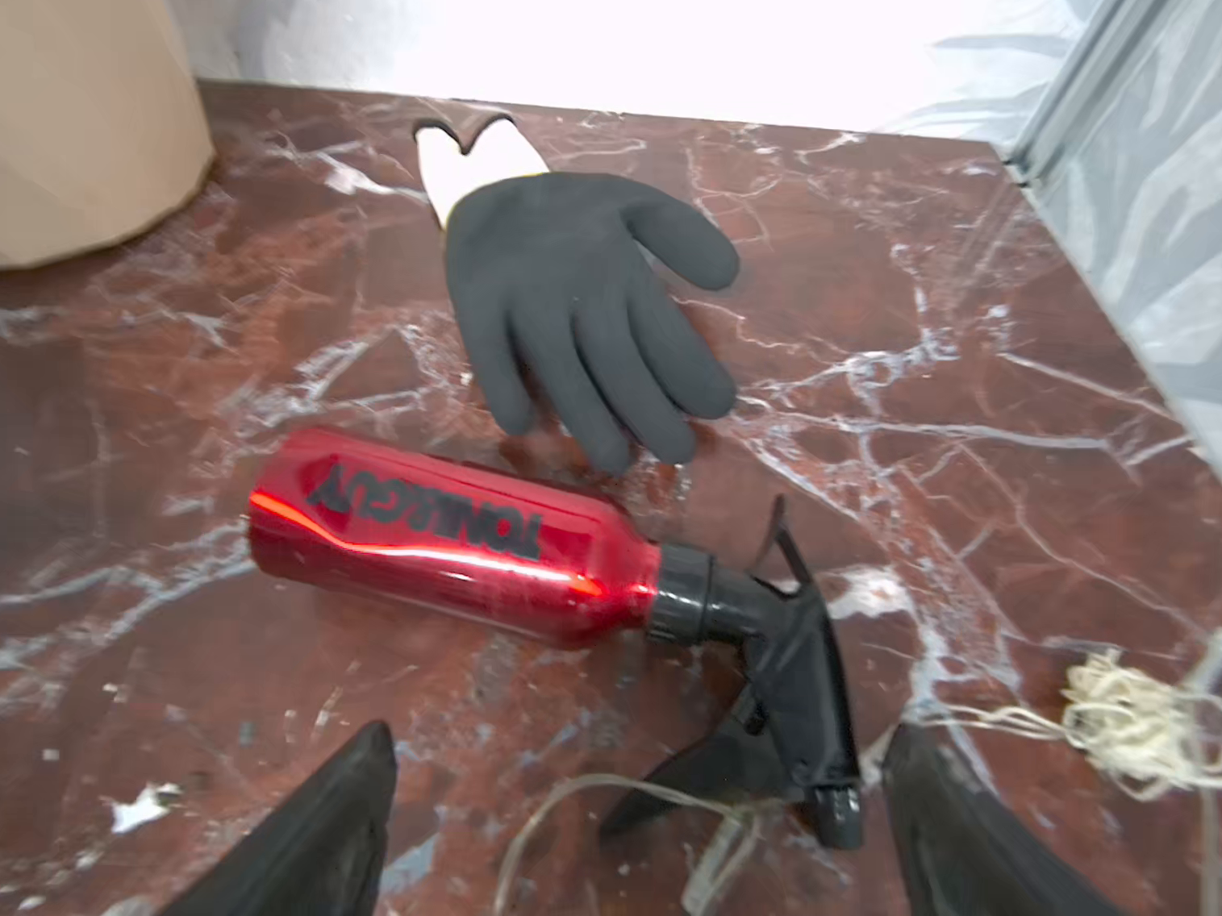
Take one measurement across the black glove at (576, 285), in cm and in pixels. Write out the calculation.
Real size: about 13.3 cm
Endpoints: (454, 316), (733, 247)
Size in pixels = sqrt((733 - 454)^2 + (316 - 247)^2) = 287 px
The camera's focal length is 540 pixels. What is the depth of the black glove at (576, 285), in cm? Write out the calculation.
Depth = focal length * real size / size in pixels = 540 * 13.3 / 287 = 25.0 cm
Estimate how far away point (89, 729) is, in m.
0.162
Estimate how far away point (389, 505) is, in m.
0.161
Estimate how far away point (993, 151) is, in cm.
39.8
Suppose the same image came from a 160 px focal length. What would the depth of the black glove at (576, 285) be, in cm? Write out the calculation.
Depth = focal length * real size / size in pixels = 160 * 13.3 / 287 = 7.4 cm
